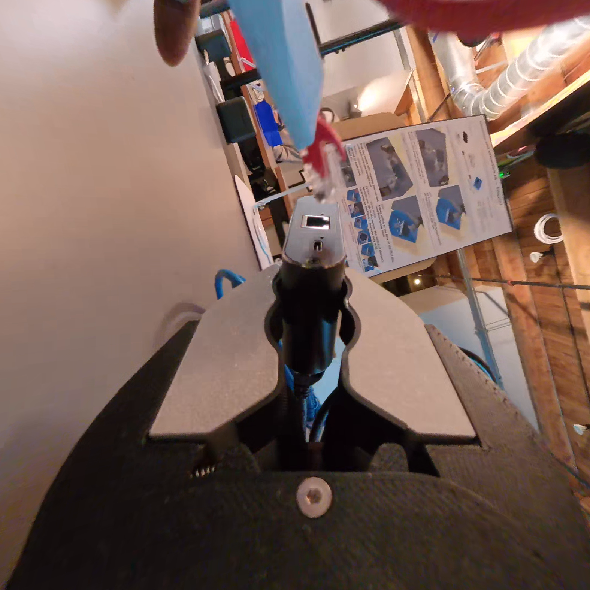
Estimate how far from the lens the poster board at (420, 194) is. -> 632 mm
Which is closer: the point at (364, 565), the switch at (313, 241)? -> The point at (364, 565)
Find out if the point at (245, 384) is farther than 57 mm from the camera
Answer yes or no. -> Yes
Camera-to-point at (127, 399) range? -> 73 mm
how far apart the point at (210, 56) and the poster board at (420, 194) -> 517 mm
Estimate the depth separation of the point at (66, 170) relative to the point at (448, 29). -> 113 mm
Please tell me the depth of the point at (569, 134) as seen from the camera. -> 2267 mm
